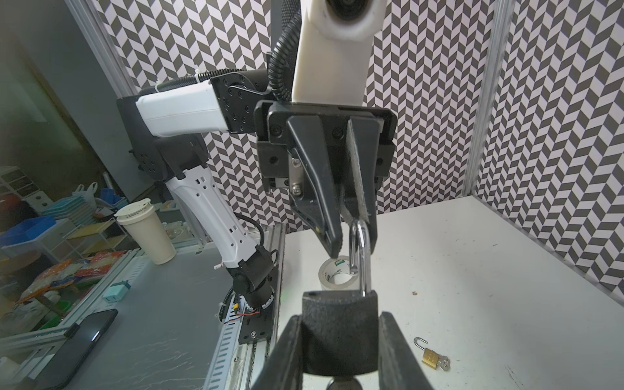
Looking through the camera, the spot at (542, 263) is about 528 millimeters away.
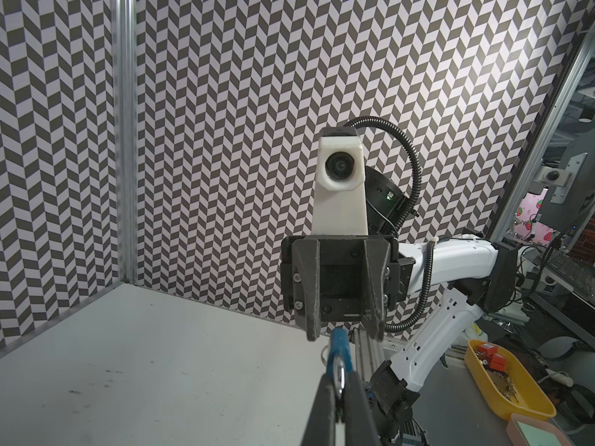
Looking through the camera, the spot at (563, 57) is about 534 millimeters away.
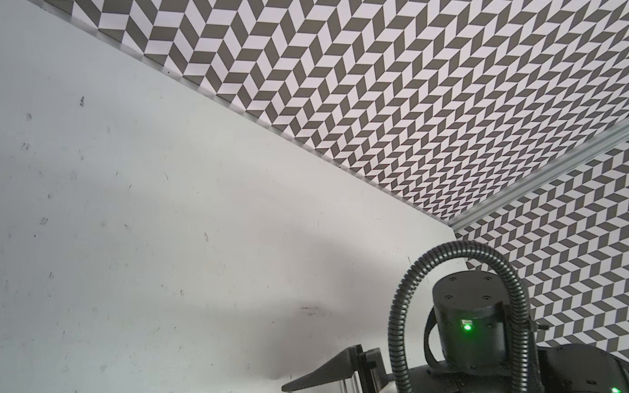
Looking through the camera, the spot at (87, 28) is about 410 millimeters away.
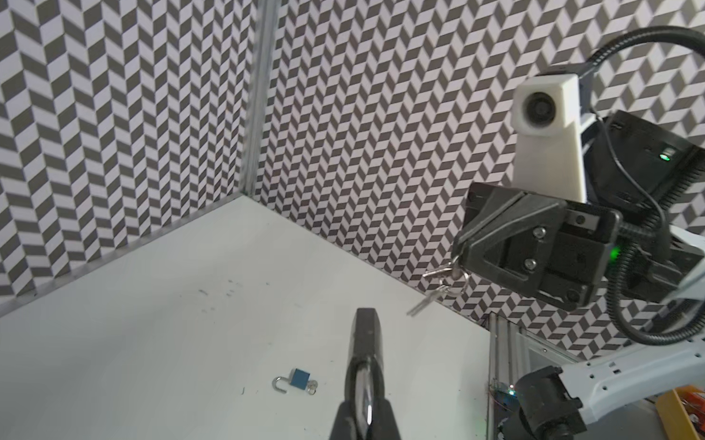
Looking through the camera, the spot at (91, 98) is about 475 millimeters away.
